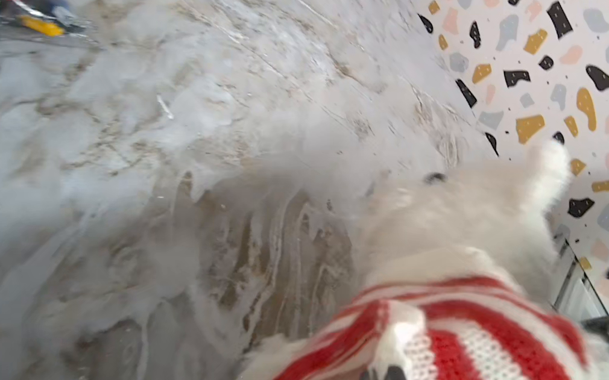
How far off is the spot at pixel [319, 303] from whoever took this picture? Close to 12.2 in.
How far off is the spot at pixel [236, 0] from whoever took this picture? Close to 15.5 in.
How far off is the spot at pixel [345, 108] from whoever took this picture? Close to 16.7 in.
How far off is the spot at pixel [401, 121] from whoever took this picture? Close to 18.9 in.
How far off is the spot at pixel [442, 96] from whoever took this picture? Close to 22.6 in.
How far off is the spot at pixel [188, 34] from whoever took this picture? Close to 13.6 in.
